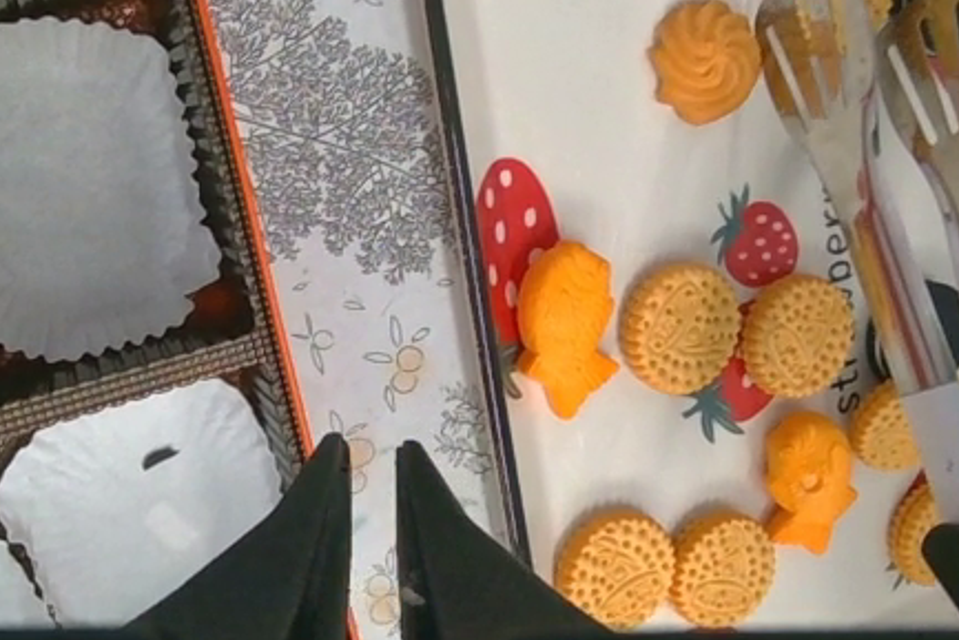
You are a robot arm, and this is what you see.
Is the orange swirl cookie at (x=707, y=56) broader than 0.08 m?
No
Picture-wise, does getting the round golden cookie at (x=681, y=302) to the round biscuit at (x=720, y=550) require moving it down or up?
down
Which vertical direction in the frame gets the round biscuit over to the orange swirl cookie at (x=707, y=56)?
up
Does the round golden cookie at (x=681, y=302) have to move left or right to be centred horizontally in the picture?
left
Must the orange swirl cookie at (x=707, y=56) go left or right to be in the horizontal centre of the picture?
left
